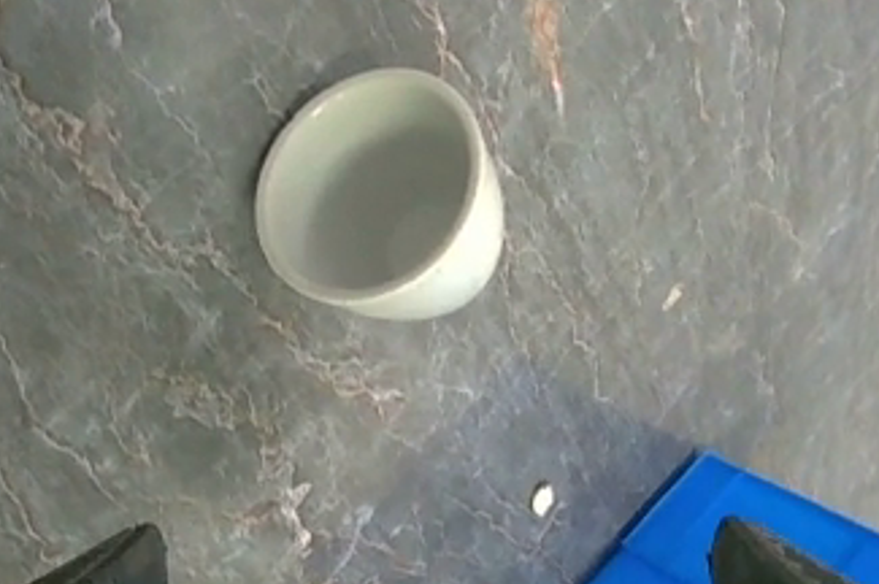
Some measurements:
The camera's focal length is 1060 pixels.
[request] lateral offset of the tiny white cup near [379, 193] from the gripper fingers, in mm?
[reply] Roughly 11 millimetres to the left for the tiny white cup near [379, 193].
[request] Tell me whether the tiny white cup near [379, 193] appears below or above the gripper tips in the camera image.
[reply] In the camera image, the tiny white cup near [379, 193] is above the gripper tips.
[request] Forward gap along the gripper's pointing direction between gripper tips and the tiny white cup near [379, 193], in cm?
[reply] 8 centimetres in the pointing direction.
